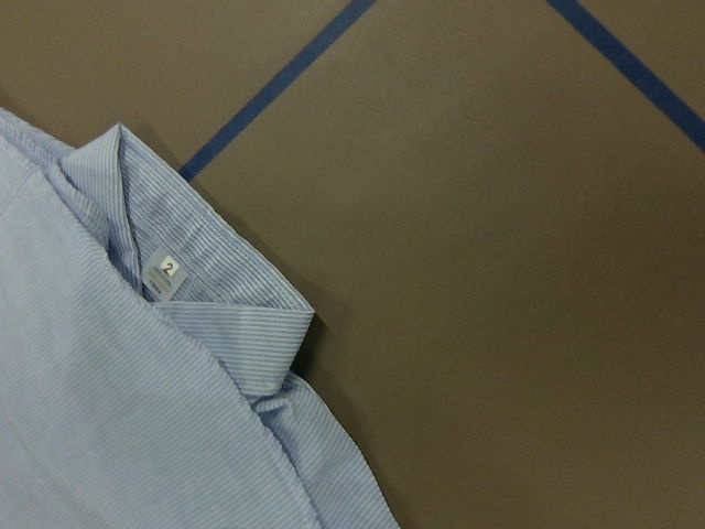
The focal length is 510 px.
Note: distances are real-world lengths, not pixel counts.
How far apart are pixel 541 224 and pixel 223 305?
0.526 feet

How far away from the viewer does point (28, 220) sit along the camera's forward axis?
297mm

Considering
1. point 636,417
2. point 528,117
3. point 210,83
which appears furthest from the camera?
point 210,83

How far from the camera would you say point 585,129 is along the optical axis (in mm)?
244

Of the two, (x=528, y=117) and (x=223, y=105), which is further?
(x=223, y=105)

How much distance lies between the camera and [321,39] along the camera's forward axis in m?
0.28

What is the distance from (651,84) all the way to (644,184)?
4.8 cm

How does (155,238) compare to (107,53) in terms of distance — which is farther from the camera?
(107,53)

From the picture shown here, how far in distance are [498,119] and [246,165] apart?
0.14 m

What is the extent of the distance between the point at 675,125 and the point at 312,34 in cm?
18.8

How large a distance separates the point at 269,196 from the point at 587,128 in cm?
16.5

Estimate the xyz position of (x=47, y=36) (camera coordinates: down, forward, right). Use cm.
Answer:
(-14.3, 32.1, -19.4)

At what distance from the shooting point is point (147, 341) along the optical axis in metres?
0.27

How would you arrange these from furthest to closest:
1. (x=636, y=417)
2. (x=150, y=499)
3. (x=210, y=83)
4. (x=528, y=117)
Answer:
(x=210, y=83) → (x=150, y=499) → (x=528, y=117) → (x=636, y=417)

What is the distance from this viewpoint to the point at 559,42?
0.818 feet

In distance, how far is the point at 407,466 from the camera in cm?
25.3

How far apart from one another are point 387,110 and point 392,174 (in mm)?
34

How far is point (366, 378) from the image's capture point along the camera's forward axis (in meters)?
0.26

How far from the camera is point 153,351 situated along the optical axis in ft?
0.88

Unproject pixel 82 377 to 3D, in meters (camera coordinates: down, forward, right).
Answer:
(0.064, 0.283, -0.151)

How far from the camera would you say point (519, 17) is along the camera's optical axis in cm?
25.5

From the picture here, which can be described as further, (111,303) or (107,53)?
(107,53)

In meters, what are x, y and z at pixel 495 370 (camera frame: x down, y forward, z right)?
(0.052, 0.246, 0.068)
